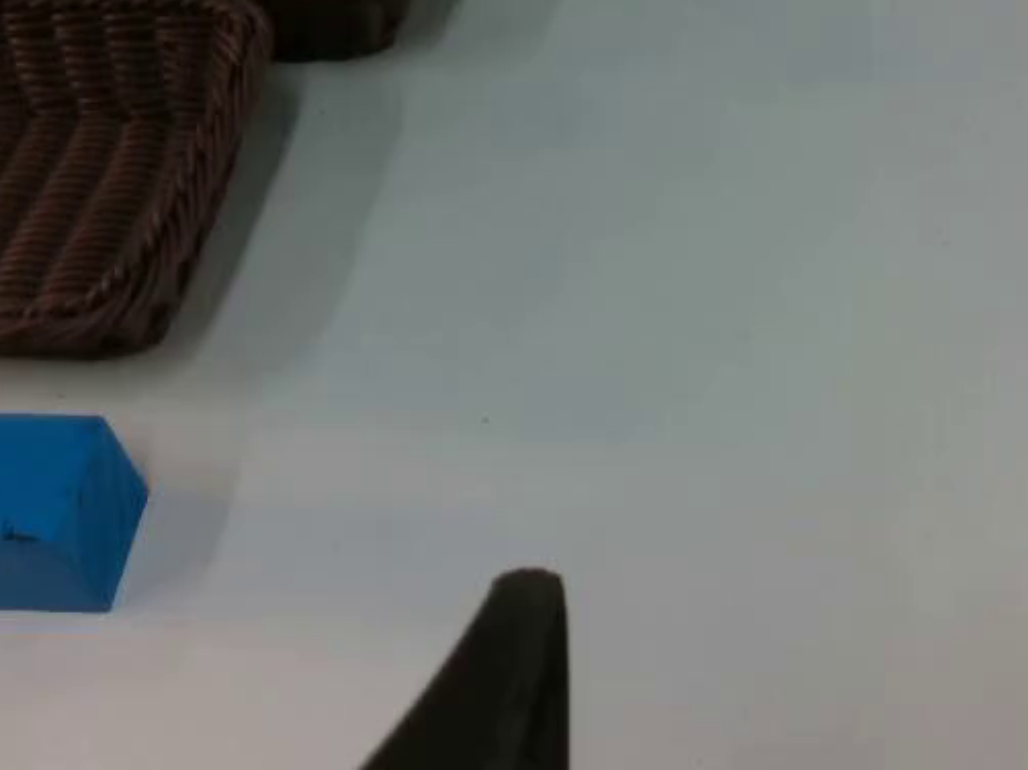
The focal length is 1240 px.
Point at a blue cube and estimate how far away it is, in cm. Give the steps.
Pixel: (44, 515)
Endpoints: (57, 416), (57, 611)
Apparent size = 611 − 416 = 195 px
Physical size ≈ 6.6 cm
Distance from the camera = focal length × physical size ÷ apparent size = 1240 × 6.6 ÷ 195 = 42.0 cm
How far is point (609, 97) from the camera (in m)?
0.595
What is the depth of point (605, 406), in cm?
47.8
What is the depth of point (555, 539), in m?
0.442
